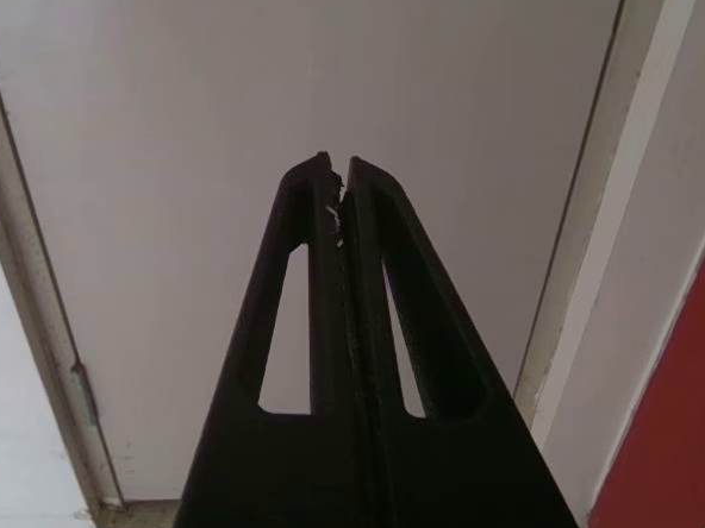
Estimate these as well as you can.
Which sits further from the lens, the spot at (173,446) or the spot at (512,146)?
spot at (173,446)
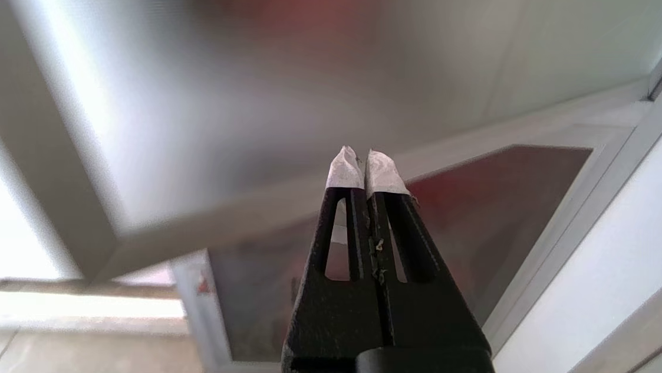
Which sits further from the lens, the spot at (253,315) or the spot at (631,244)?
spot at (253,315)
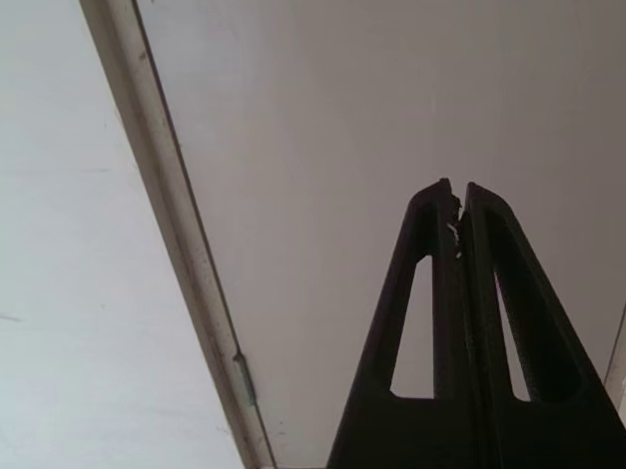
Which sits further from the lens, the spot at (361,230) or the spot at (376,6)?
spot at (361,230)
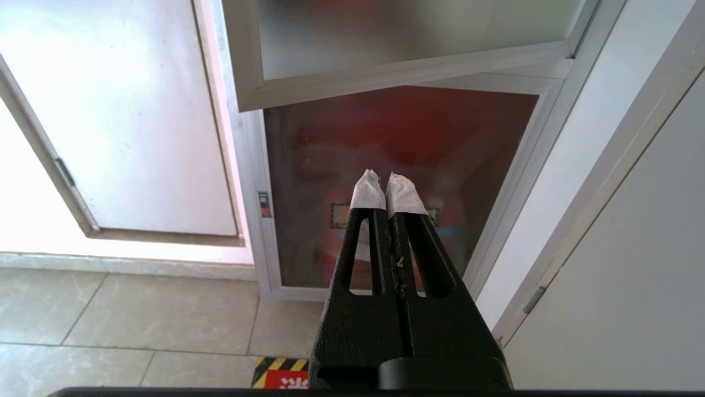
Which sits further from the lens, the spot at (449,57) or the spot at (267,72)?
spot at (449,57)
